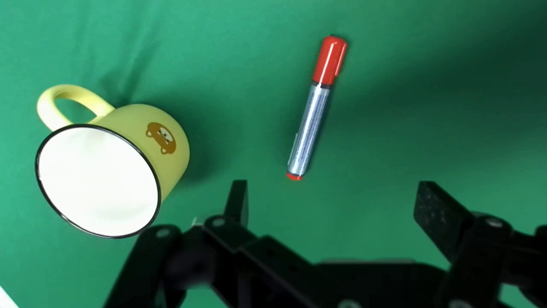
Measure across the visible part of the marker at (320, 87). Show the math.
Real span: about 12.8 cm
Edge pixels: (293, 179), (336, 37)
Span in pixels = sqrt((336 - 293)^2 + (179 - 37)^2) = 148 px
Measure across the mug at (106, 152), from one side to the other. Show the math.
Real span: about 10.3 cm
Edge pixels: (85, 231), (119, 107)
Span in pixels = sqrt((119 - 85)^2 + (231 - 107)^2) = 129 px
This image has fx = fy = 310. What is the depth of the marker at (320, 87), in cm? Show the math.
Distance from the camera = focal length * real span / span in pixels = 310 * 12.8 / 148 = 26.8 cm
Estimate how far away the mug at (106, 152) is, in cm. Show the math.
Distance from the camera = focal length * real span / span in pixels = 310 * 10.3 / 129 = 24.8 cm
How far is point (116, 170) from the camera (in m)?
0.234
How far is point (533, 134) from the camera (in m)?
0.271
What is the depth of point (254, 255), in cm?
9.0
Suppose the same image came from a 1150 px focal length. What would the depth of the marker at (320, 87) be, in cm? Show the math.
Distance from the camera = focal length * real span / span in pixels = 1150 * 12.8 / 148 = 99.5 cm
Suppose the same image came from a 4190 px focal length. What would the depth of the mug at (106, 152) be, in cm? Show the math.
Distance from the camera = focal length * real span / span in pixels = 4190 * 10.3 / 129 = 334.6 cm
